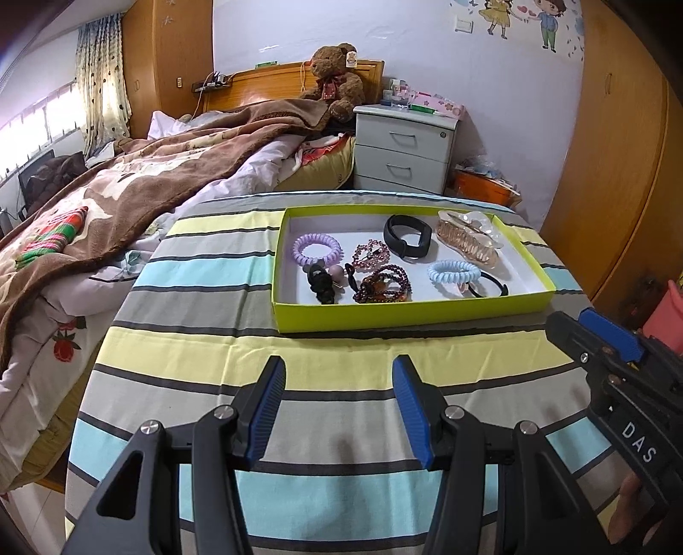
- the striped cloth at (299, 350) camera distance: 19 cm
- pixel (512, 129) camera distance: 92 cm
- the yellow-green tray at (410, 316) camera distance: 20 cm
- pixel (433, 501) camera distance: 11 cm
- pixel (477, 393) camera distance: 17 cm
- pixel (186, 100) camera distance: 135 cm
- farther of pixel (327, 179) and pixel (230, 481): Pixel (327, 179)
